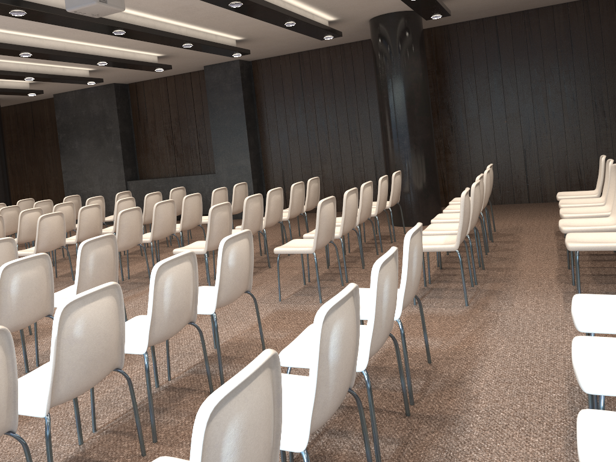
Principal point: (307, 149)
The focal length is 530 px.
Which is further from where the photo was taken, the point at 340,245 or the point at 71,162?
the point at 71,162

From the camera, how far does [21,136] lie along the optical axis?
13573 mm

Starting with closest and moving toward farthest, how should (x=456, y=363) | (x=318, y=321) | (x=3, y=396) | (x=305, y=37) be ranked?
(x=318, y=321)
(x=3, y=396)
(x=456, y=363)
(x=305, y=37)

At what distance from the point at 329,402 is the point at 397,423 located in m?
1.03

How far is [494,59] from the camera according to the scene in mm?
8808

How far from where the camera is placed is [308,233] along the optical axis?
5.45 m

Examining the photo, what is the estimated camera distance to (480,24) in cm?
887

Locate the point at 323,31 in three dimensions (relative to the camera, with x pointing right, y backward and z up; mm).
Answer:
(223, -7388, 1653)

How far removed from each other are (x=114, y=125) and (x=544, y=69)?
879 centimetres

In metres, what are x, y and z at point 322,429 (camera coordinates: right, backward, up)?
(0.07, -2.62, -1.39)

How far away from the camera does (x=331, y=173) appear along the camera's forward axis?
10.1m

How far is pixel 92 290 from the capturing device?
2264 mm

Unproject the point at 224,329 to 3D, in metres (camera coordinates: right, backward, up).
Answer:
(-0.67, -4.23, -1.44)

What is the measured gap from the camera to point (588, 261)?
16.5 feet

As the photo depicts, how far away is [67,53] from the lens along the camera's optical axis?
7203 mm

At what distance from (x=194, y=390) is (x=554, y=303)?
106 inches

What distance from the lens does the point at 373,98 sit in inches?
382

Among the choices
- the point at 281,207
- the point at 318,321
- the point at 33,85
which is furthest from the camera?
the point at 33,85

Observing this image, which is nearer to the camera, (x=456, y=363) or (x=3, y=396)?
(x=3, y=396)

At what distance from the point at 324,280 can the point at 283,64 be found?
592 centimetres

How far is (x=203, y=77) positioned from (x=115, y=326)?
9.19m

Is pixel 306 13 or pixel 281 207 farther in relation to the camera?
pixel 306 13

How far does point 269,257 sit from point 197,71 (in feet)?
18.9
